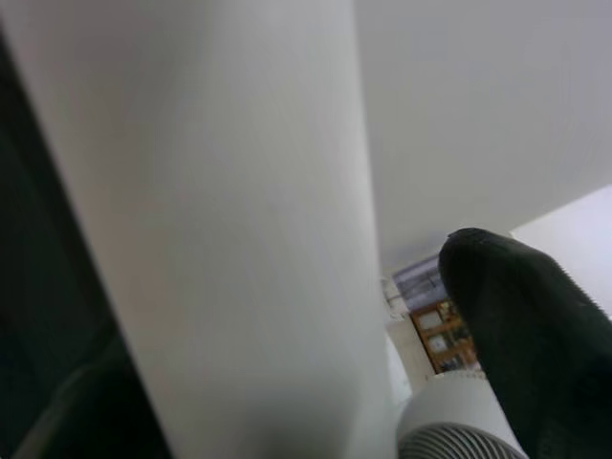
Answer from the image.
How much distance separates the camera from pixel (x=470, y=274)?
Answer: 8.7 cm.
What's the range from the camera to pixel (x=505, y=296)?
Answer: 7.5 cm.
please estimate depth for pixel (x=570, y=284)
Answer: 6.7 cm.
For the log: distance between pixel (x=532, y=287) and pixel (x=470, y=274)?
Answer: 1.9 cm.
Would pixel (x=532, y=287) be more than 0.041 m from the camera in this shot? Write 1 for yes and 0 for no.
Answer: 1
